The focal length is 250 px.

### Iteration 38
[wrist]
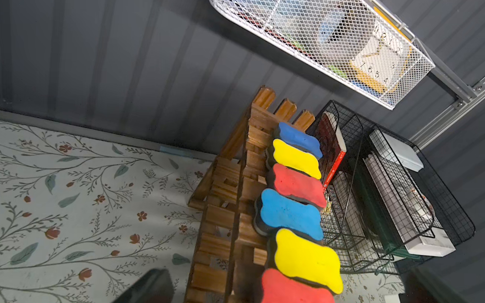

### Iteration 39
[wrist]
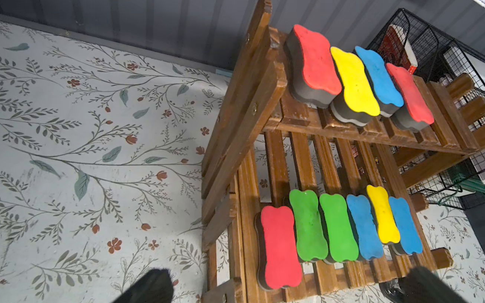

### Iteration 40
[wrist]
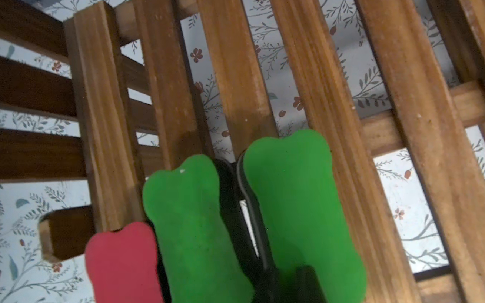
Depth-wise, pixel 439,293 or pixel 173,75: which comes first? pixel 439,293
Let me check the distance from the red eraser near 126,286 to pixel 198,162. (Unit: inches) 2.4 in
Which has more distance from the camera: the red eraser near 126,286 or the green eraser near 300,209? the red eraser
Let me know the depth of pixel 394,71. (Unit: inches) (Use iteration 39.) 8.8 in
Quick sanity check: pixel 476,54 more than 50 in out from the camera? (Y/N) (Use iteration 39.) N
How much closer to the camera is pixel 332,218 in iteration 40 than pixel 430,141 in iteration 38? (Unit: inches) 24.5 in
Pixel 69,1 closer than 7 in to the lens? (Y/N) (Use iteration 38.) N
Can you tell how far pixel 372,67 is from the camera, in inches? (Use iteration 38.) 14.9 in
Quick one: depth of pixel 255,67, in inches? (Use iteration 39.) 8.2 in
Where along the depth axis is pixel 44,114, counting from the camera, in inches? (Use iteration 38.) 21.1 in
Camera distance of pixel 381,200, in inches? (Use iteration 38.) 24.4 in
